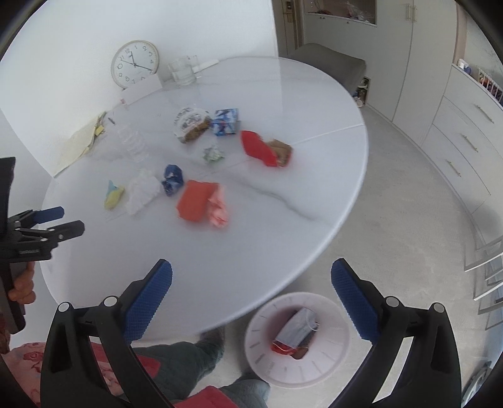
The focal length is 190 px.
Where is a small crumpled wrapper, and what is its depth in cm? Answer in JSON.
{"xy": [214, 154], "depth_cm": 34.8}
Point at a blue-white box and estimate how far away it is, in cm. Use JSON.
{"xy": [225, 121], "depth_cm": 35.8}
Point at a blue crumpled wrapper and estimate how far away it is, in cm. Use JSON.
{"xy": [172, 179], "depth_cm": 33.0}
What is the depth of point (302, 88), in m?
0.486
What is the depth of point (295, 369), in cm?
38.0
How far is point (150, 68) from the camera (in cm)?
63.0
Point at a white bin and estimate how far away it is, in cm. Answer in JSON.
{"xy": [297, 339], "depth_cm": 50.3}
